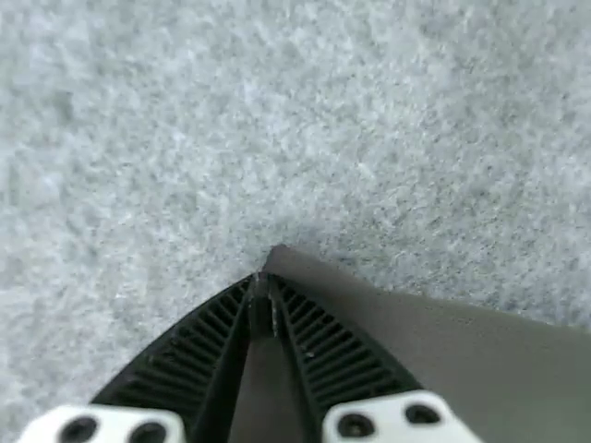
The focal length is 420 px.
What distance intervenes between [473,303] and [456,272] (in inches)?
0.50

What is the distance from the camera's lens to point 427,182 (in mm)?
121

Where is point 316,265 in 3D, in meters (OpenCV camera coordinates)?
(0.009, 0.015, 0.124)

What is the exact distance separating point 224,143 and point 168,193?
20 millimetres

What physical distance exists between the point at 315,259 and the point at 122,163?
5.9 centimetres

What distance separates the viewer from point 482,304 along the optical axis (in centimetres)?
13.5

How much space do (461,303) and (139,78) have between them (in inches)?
4.49

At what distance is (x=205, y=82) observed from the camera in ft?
0.341

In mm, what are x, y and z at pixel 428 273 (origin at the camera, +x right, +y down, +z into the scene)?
(44, 18, 130)

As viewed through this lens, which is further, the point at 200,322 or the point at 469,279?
the point at 469,279

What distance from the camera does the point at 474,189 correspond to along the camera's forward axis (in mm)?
124

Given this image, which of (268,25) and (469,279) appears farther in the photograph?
(469,279)

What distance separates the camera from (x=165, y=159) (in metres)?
0.108

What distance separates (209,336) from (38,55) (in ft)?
0.250

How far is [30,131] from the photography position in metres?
0.103

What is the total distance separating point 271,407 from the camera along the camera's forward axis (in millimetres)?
131

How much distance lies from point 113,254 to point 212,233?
2.7cm

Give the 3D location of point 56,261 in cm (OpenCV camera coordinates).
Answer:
(-6.1, 1.2, 11.3)

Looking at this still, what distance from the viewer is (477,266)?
0.131 meters

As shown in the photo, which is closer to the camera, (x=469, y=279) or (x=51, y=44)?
(x=51, y=44)

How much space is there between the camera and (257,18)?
101 mm
